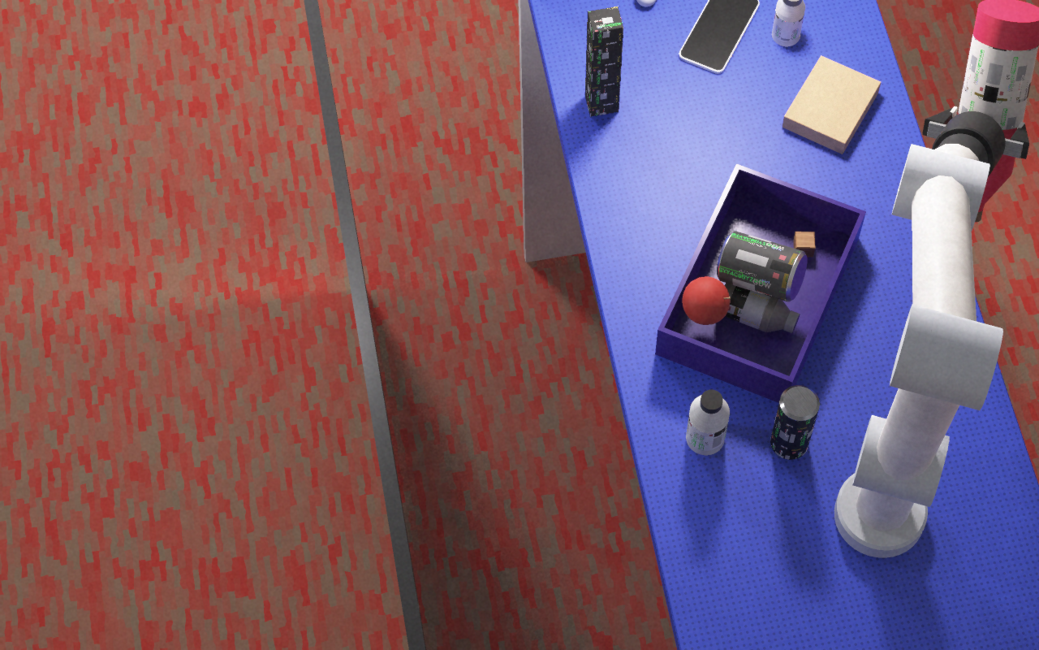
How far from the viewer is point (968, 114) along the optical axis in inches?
101.83

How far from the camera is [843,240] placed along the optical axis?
9.382 ft

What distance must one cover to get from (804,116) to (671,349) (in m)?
0.450

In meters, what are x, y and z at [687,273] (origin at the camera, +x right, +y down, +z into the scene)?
(0.238, -0.073, 2.754)

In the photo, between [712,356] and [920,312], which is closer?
[920,312]

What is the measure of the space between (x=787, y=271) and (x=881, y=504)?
0.357 m

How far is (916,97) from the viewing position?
4050 mm

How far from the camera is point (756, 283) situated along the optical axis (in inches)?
106.83

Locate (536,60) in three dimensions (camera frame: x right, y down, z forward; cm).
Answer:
(2.8, -44.6, 328.4)

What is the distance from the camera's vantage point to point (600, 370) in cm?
376.1

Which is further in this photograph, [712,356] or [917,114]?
[917,114]

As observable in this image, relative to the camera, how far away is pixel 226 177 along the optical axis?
13.056ft

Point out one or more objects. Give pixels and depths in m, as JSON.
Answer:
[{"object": "block", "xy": [805, 242], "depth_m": 2.827}, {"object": "box", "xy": [603, 61], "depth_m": 2.851}]

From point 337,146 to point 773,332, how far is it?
0.676 meters

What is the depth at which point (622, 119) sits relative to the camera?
2.969 m

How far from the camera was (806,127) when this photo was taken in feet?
9.601

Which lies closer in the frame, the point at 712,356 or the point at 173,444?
the point at 712,356

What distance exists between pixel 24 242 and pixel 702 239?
1692 mm
